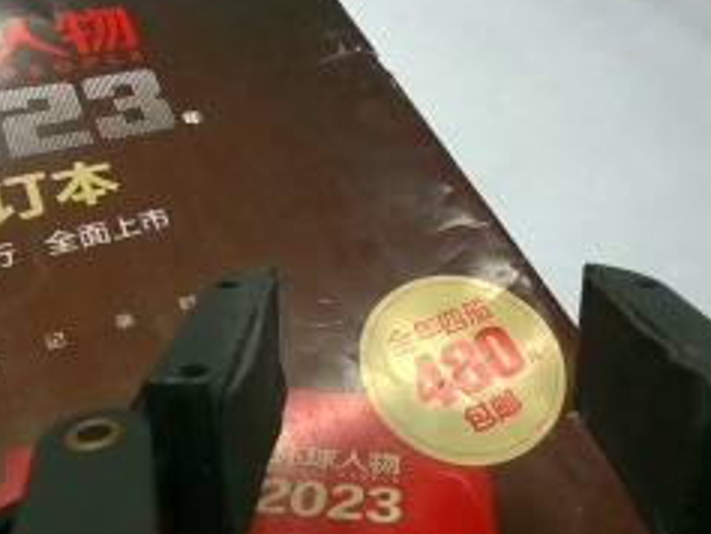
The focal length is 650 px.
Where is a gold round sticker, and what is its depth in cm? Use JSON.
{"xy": [463, 376], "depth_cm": 13.5}
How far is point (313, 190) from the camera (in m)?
0.157
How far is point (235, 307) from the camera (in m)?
0.087
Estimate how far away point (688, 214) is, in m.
0.186
